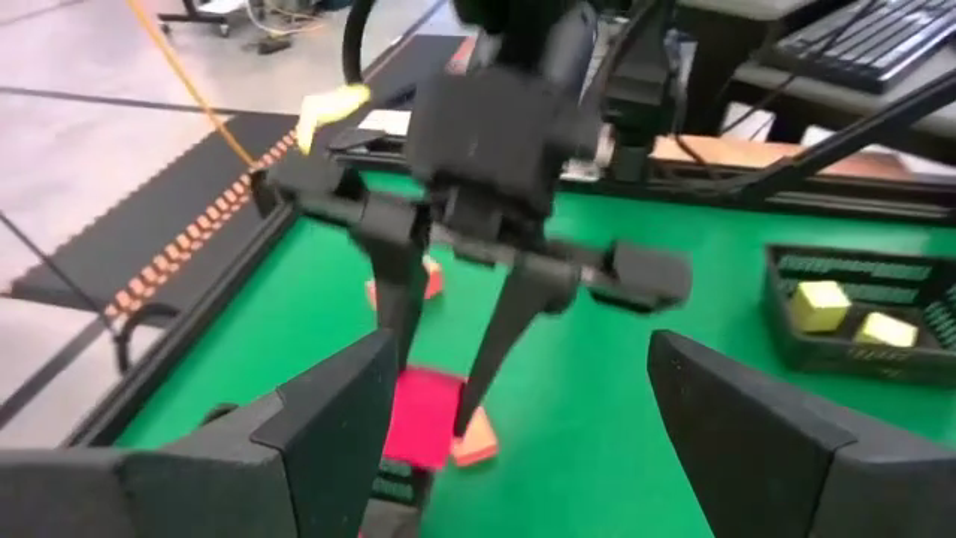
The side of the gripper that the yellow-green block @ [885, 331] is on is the right.
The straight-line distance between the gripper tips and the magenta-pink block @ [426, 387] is 4.3 in.
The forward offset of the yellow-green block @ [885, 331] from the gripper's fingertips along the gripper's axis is 9.5 in.
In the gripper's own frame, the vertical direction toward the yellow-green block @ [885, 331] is down.
